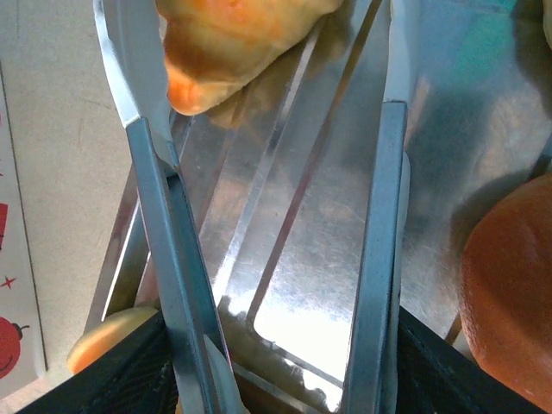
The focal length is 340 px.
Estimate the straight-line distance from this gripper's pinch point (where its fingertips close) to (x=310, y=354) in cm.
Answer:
8.3

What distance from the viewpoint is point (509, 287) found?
10.5 centimetres

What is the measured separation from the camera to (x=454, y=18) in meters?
0.137

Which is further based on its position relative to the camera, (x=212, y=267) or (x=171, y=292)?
(x=212, y=267)

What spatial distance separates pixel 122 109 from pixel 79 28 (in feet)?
0.470

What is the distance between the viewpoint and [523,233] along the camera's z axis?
105 millimetres

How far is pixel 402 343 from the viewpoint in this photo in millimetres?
75

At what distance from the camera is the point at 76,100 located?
199 millimetres

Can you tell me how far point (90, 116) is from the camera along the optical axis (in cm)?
19.7

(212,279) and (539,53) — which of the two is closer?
(539,53)

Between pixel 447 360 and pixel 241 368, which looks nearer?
pixel 447 360

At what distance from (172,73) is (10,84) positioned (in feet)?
0.490

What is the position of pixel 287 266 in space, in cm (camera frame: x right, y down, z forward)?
(0.6, 3.0, 16.7)

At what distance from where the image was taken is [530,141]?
5.23 inches

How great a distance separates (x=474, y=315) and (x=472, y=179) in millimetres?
56

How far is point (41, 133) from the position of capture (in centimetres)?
20.9

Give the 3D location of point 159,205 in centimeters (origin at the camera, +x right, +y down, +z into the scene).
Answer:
(-3.0, 0.0, 8.6)

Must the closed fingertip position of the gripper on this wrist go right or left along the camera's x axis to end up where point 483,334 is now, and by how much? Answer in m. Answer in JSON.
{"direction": "right", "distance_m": 0.068}

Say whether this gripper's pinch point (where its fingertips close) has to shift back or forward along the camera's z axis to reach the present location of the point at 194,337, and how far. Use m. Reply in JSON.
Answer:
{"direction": "back", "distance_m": 0.018}

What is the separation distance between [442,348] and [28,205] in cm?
24.7

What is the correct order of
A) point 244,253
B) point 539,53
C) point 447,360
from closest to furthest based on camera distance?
1. point 447,360
2. point 539,53
3. point 244,253

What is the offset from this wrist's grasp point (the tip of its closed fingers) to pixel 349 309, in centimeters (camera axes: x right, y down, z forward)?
(3.3, 1.6, 6.3)

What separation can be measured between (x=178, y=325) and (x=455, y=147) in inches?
5.01

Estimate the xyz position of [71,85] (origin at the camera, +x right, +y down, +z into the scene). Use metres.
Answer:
(-0.122, -0.071, 0.200)

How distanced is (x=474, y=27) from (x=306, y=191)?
0.096 metres

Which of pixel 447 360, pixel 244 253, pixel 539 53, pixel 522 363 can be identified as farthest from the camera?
pixel 244 253

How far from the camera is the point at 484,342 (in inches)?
4.46
